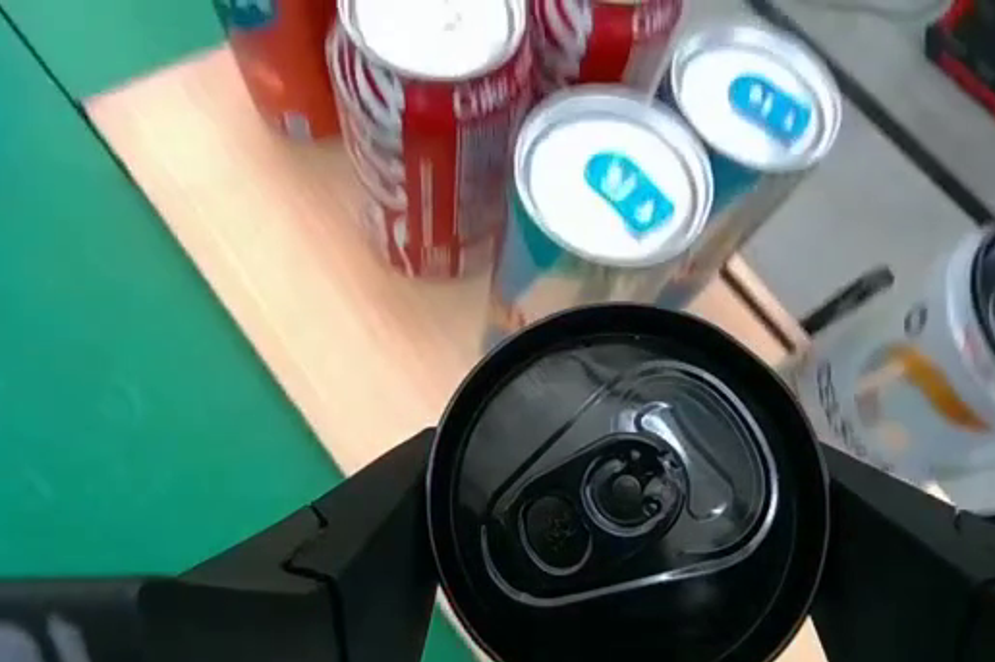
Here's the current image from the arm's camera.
Which direction, left or right, aligns the end effector with the red Fanta can at <275, 27>? Use a full sentence.
=> To line up with the red Fanta can at <275, 27>, the gripper must shift left.
Tell me whether the silver can at <611, 186> or the red cola can at <597, 37> is closer to the end effector's fingertips. Use a full sentence.
=> Given the silver can at <611, 186> and the red cola can at <597, 37>, the closer one to the gripper is the silver can.
If the gripper moves 80 mm in the direction it points, is it still short of the red Fanta can at <275, 27>, or not? Return a boolean.
=> True
